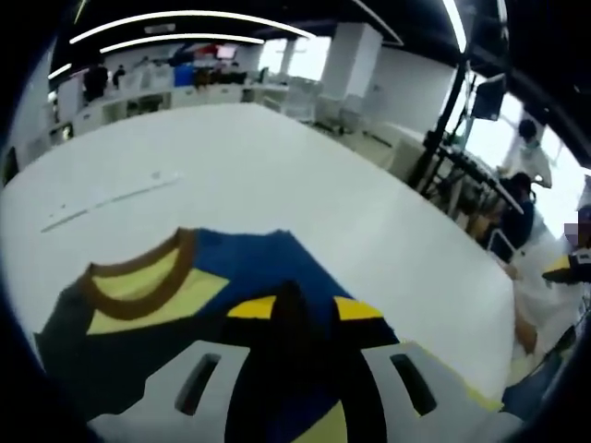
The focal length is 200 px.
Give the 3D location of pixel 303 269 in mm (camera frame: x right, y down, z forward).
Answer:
(0, 51, 183)

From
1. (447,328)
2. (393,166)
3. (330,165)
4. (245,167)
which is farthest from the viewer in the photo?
(393,166)

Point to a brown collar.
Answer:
[138, 277]

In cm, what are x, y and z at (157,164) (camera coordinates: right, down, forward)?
(-25.9, -9.1, 26.9)

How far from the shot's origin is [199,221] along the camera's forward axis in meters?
0.202

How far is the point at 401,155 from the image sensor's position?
2.329 m

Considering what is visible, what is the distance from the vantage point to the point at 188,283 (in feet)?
0.464

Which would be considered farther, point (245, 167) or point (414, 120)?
point (414, 120)

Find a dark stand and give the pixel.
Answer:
(444, 138)

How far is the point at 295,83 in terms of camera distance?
166.8cm

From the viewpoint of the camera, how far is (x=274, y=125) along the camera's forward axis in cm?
55.7

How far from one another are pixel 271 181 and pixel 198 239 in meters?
0.156

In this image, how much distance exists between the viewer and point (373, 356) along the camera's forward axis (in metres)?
0.055

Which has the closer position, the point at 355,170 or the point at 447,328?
the point at 447,328

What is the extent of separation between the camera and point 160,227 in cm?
17.8

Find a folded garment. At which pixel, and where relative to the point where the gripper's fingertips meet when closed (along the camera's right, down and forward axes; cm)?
(249, 268), offset (-4.7, -0.3, 4.7)

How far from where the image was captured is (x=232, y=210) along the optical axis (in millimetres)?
229

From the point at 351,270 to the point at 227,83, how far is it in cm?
237.5

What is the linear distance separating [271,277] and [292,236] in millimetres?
58

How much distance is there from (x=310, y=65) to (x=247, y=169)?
18.179 feet
